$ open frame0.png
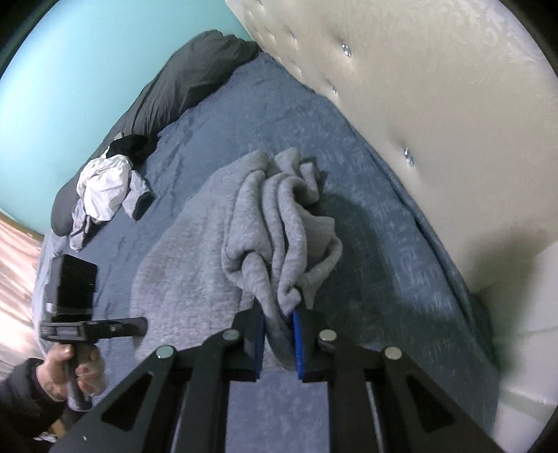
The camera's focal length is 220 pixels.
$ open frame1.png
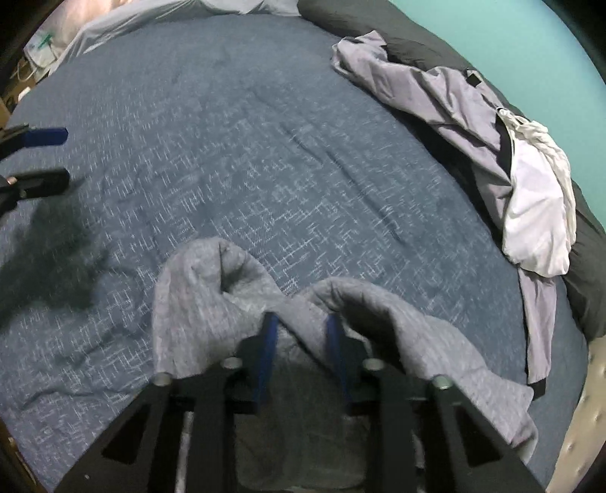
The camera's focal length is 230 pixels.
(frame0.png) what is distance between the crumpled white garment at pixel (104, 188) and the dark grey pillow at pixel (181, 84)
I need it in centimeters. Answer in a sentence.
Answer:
The segment joining the crumpled white garment at pixel (104, 188) and the dark grey pillow at pixel (181, 84) has a length of 48.2 cm.
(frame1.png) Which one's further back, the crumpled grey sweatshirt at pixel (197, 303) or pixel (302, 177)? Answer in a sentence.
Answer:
Looking at the crumpled grey sweatshirt at pixel (197, 303) and pixel (302, 177), the one further back is pixel (302, 177).
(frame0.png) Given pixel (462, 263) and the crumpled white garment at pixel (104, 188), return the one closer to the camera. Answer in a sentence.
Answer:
Between pixel (462, 263) and the crumpled white garment at pixel (104, 188), the lens is nearest to pixel (462, 263).
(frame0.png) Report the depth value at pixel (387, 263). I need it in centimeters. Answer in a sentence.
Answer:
Measured from the camera, pixel (387, 263) is 17.4 cm away.
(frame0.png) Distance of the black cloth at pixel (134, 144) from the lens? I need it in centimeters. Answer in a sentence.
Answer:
The photo places the black cloth at pixel (134, 144) at a depth of 67.1 cm.
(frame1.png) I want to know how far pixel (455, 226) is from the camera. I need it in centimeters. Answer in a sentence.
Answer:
Seen from the camera, pixel (455, 226) lies at a depth of 26.1 cm.
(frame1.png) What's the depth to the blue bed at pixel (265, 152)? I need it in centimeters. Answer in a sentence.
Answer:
The blue bed at pixel (265, 152) sits 22.0 cm from the camera.
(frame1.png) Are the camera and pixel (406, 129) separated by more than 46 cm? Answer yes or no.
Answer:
no
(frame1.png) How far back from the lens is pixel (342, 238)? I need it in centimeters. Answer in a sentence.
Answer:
The depth of pixel (342, 238) is 20.5 cm.
